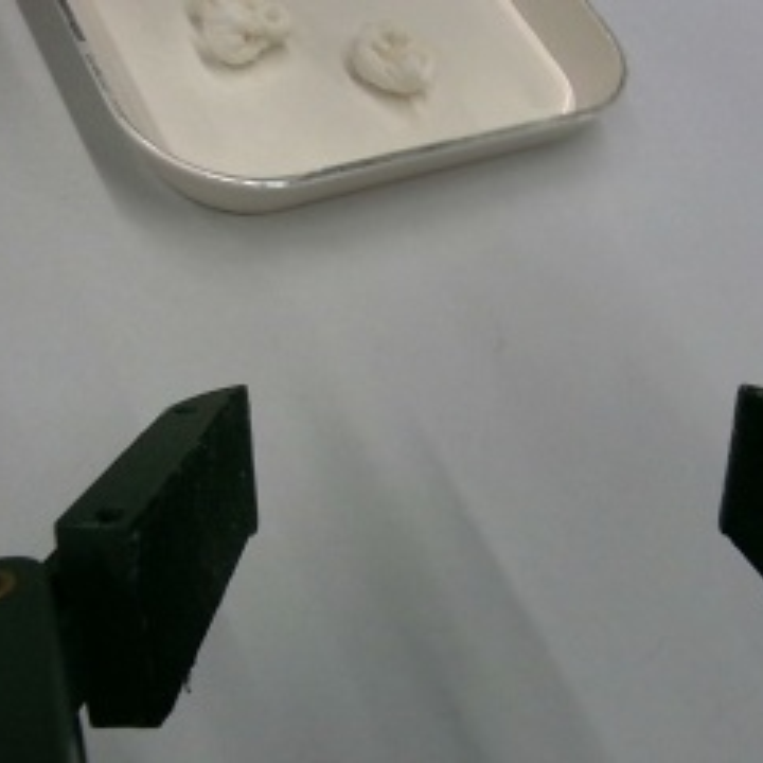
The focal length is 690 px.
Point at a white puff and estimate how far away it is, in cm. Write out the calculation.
Position in the image: (389, 55)
Opposite edges: (358, 42), (432, 79)
Span in the image = √((432 − 358)² + (79 − 42)²) = 83 px
Real span ≈ 2.2 cm
Depth = focal length × real span ÷ span in the image = 690 × 2.2 ÷ 83 = 18.3 cm
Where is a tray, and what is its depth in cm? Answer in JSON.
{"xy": [268, 135], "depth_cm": 17.5}
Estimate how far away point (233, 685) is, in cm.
12.1
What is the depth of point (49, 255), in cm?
14.5
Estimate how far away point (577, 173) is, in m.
0.208
